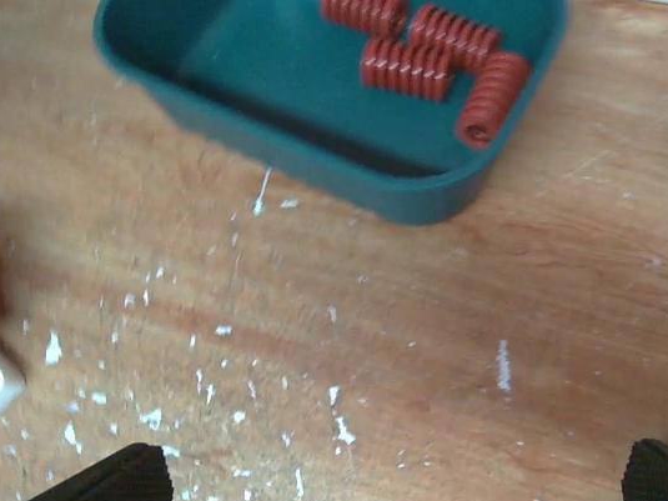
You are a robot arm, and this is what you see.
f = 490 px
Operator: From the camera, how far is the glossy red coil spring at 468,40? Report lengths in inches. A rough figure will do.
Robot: About 11 in from the camera.
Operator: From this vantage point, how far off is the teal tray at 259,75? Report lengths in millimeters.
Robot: About 325 mm.
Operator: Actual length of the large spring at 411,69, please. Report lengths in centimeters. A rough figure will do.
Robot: close to 6 cm
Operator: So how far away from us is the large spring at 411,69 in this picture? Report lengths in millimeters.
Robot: Depth: 289 mm.
